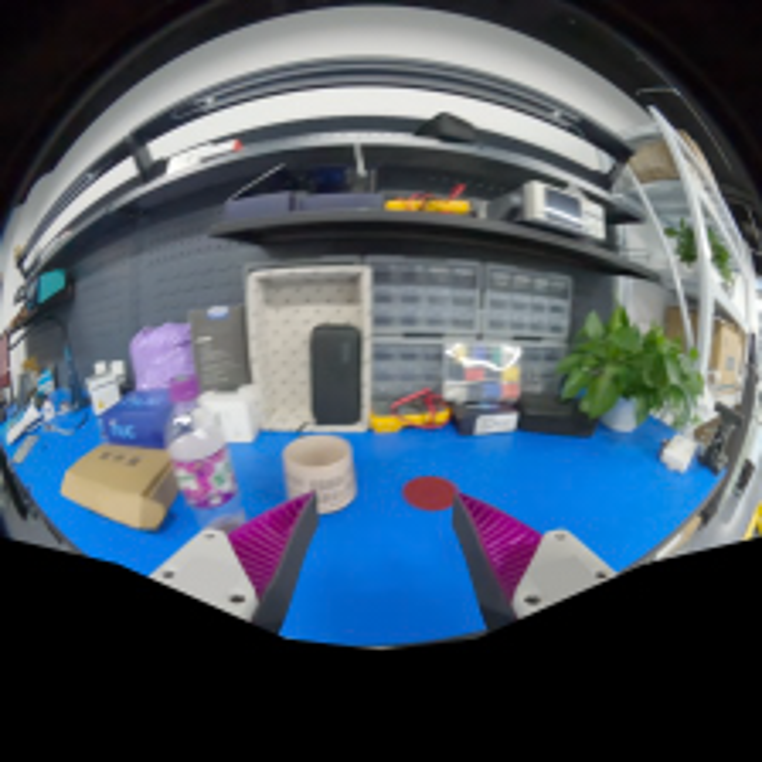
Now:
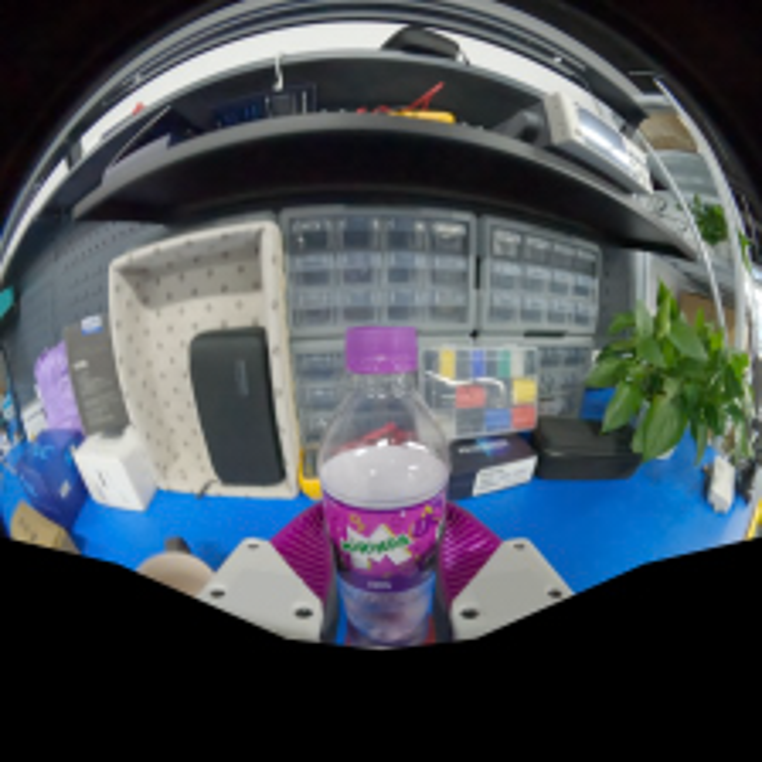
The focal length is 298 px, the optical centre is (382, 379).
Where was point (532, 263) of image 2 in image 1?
[518, 292]
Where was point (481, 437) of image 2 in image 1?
[482, 400]
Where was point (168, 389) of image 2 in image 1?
[278, 361]
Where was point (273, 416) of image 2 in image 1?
[360, 377]
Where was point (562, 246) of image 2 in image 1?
[541, 279]
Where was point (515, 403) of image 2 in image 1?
[505, 381]
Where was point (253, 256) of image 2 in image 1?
[349, 283]
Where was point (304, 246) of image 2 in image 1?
[378, 280]
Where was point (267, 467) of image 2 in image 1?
[351, 411]
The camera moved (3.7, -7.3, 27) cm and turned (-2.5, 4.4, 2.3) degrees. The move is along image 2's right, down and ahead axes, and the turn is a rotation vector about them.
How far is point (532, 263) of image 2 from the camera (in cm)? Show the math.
Match in image 1: (518, 292)
Lens distortion: too large to triangulate
Depth by eye ≈ 41.0 cm
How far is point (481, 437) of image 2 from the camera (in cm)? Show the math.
Match in image 1: (482, 400)
Lens distortion: small
Corrected for the turn = (482, 400) rotated by (2.5, -4.4, -2.3) degrees = (457, 383)
Disparity in y = 383 - 437 = -54 px
Pixels from centre = 383 - 379 = 4 px
Depth = (focal length · move down - pixels from centre · move ahead) / disparity = (298 · (-7.3) - 4 · 27) / (-54) = (-2175.4 - 108) / (-54) = -2283.4 / (-54) = 42.3 cm
